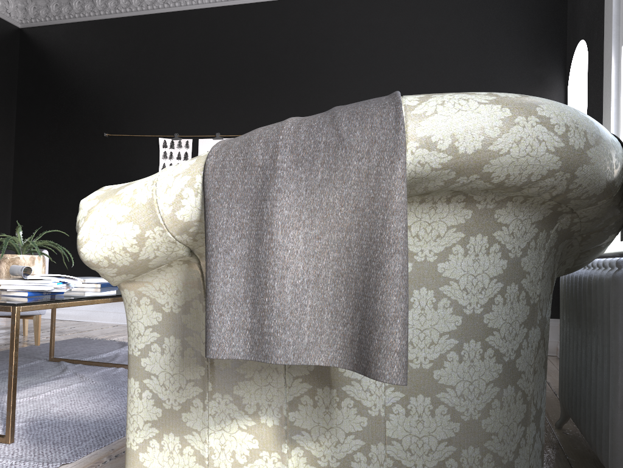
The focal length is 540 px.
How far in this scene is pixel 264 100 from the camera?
18.7 ft

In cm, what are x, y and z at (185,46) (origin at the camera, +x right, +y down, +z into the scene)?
(-140, -221, 600)

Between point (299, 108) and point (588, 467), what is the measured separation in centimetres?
433

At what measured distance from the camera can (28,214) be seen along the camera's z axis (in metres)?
6.50

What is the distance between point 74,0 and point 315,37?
3.02 m

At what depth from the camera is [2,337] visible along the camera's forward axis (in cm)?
484

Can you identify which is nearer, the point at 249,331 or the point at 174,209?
the point at 249,331

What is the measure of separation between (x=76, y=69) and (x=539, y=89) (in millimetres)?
5134

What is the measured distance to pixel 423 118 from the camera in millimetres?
1001

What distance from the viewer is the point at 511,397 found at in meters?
1.27

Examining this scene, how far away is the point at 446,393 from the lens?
1194 mm

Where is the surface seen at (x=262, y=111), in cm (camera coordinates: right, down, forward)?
(-52, -141, 572)

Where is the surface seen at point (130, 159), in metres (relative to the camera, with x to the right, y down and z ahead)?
(-2.06, -0.97, 6.14)

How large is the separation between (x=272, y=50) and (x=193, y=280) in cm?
492

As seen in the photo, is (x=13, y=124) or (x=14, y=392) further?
(x=13, y=124)

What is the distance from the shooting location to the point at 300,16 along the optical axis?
18.5 ft

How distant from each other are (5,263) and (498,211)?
8.86ft

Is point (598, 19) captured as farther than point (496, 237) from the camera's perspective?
Yes

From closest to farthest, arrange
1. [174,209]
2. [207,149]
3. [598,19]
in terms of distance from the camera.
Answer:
[174,209], [598,19], [207,149]

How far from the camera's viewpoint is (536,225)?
1.28 m

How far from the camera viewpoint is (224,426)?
128cm

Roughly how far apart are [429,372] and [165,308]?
2.11 ft

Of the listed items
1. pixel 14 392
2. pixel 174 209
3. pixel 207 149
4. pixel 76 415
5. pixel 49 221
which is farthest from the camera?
pixel 49 221
